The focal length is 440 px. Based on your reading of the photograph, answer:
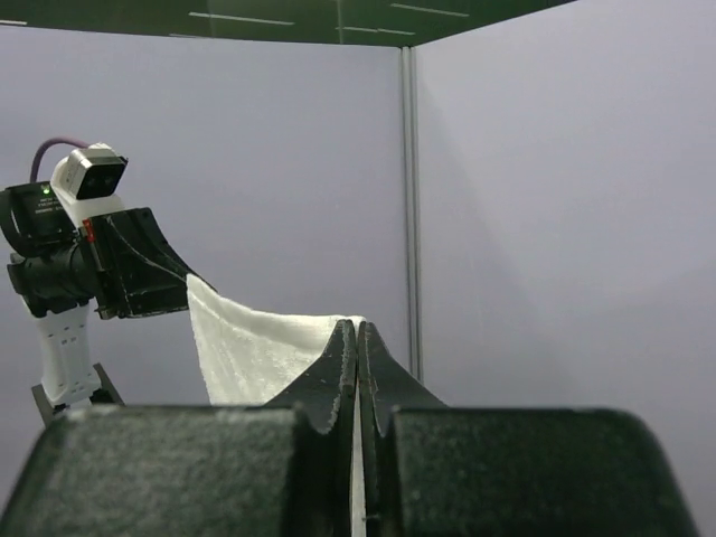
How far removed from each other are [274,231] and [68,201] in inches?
22.96

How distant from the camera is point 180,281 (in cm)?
40.4

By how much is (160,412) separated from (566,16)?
3.031 feet

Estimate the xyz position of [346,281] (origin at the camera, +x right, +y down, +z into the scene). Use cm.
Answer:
(-4.0, 2.0, 109.5)

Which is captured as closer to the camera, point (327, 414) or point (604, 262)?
point (327, 414)

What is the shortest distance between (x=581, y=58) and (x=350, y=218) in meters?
0.569

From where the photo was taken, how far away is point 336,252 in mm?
1062

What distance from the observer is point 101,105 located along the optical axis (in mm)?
769

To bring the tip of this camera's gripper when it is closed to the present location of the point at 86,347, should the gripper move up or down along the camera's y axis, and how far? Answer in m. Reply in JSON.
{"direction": "down", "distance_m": 0.078}

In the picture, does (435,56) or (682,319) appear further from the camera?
(435,56)

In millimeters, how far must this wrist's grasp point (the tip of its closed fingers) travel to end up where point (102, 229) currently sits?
341

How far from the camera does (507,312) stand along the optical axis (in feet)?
3.209

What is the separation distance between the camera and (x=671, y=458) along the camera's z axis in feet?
2.473

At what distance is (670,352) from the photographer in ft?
2.350

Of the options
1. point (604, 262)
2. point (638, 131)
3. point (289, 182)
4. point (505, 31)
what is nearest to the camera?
point (638, 131)

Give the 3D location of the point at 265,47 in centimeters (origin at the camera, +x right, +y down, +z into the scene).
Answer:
(-19.9, -46.4, 89.4)

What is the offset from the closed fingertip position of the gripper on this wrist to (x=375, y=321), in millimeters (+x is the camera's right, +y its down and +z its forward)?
(36, 109, 1020)

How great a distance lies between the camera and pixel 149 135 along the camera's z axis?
2.671 feet

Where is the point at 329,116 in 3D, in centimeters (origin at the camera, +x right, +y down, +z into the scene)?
(-7.5, -35.5, 99.2)

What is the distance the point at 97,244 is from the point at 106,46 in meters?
0.566

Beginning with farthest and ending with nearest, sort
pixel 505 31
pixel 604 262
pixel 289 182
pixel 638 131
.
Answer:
pixel 289 182 → pixel 505 31 → pixel 604 262 → pixel 638 131

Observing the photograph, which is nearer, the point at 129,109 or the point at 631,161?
the point at 631,161

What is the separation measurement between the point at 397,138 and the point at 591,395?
723 mm

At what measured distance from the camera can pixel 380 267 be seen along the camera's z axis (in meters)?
1.145

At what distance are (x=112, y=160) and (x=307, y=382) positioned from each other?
398 mm

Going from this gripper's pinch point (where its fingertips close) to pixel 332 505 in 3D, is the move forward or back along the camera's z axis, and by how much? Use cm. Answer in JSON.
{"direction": "back", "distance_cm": 8.8}

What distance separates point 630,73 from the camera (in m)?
0.687
